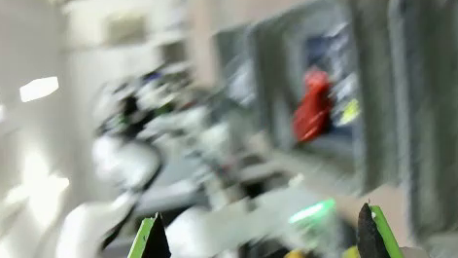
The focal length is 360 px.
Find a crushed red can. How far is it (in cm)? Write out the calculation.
Location: (313, 103)
Edges: (300, 104), (330, 108)
Span in pixels = √((330 − 300)² + (108 − 104)²) = 30 px
True span ≈ 4.6 cm
Depth = focal length × true span ÷ span in pixels = 360 × 4.6 ÷ 30 = 55.2 cm
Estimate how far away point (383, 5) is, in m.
0.327
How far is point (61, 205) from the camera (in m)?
3.889
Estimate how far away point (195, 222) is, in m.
0.824
